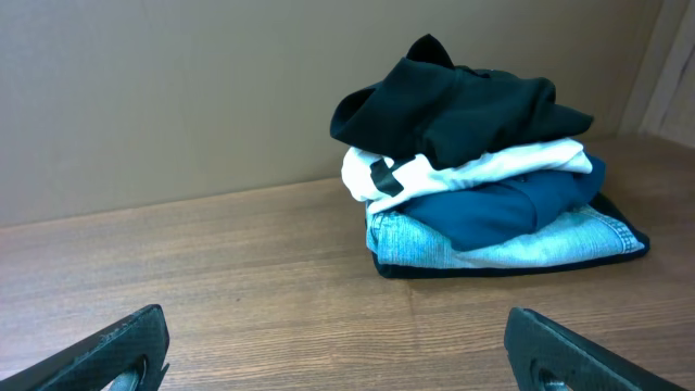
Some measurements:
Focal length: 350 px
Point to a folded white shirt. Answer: (x=467, y=168)
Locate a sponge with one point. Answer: Can't see any sponge.
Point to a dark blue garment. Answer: (x=510, y=206)
